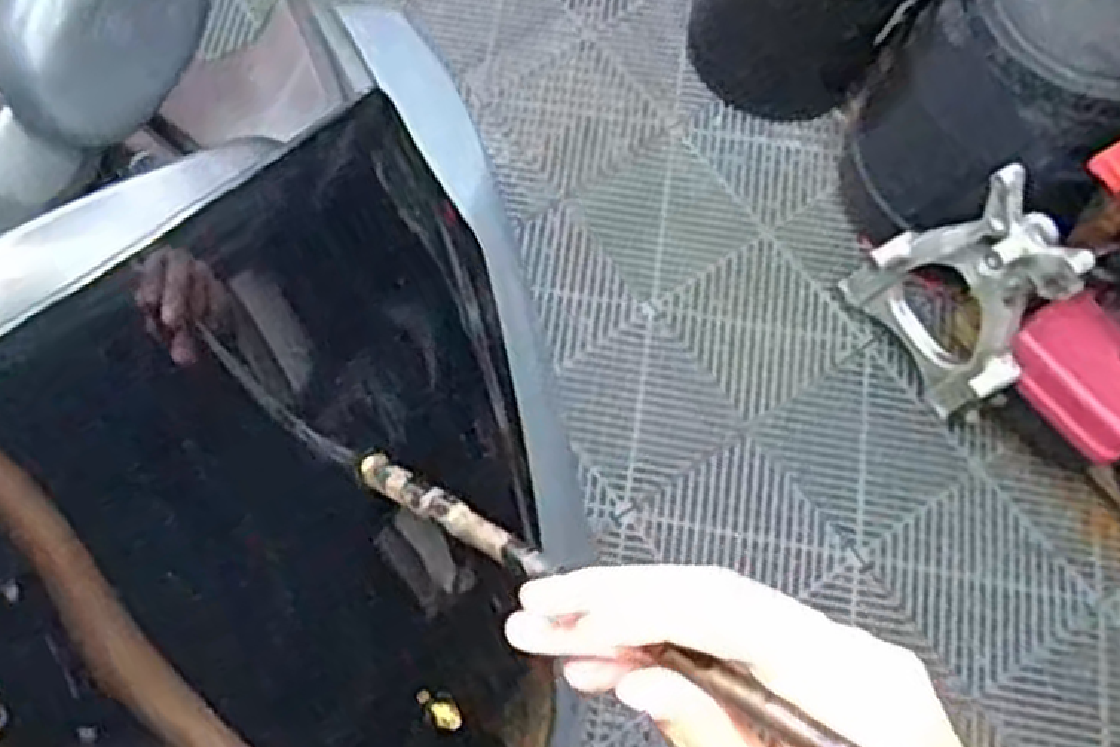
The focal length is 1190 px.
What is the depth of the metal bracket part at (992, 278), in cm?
137.5
